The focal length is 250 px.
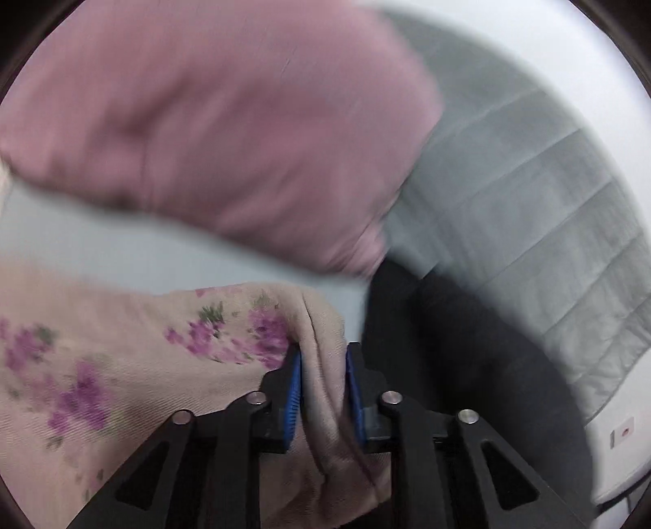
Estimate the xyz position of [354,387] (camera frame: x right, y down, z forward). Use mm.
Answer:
(10, 37, 83)

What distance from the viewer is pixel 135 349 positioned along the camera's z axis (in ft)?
0.28

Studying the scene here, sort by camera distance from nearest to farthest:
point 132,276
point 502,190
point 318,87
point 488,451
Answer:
point 488,451, point 132,276, point 318,87, point 502,190

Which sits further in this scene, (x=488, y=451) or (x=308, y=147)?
(x=308, y=147)

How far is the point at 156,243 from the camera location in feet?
0.49

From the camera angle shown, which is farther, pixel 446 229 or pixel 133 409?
pixel 446 229

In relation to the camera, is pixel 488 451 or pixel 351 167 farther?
pixel 351 167

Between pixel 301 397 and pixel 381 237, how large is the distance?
0.26 m

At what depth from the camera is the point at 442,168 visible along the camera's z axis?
435 mm

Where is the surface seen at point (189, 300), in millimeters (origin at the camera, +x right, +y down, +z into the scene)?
(-73, 9, 120)

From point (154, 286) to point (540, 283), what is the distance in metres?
0.56

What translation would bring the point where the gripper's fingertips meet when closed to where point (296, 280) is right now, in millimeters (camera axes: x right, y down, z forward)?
(-29, -39, 108)

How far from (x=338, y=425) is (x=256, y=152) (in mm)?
175

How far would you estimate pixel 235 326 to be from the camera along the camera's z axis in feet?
0.39

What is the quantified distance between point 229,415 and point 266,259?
171 millimetres

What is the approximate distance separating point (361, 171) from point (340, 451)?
22.9 centimetres

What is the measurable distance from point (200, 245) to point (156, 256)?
0.128ft

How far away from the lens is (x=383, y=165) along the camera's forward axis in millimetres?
251

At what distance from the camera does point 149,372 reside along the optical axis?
0.272 ft

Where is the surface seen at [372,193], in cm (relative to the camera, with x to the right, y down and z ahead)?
(5.0, -9.6, 25.4)

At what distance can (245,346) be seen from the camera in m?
0.12

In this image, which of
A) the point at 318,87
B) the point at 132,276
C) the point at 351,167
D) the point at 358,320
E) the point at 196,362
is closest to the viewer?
the point at 196,362

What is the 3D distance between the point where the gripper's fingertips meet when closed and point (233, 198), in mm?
128

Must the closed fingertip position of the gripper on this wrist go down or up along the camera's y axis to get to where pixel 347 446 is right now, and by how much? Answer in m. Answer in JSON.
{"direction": "down", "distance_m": 0.028}

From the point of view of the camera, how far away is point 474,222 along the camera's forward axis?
40.7 cm

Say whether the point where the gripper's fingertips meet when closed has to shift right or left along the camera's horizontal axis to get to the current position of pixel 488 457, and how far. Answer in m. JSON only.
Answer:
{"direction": "right", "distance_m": 0.046}

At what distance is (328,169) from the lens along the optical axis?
199 millimetres
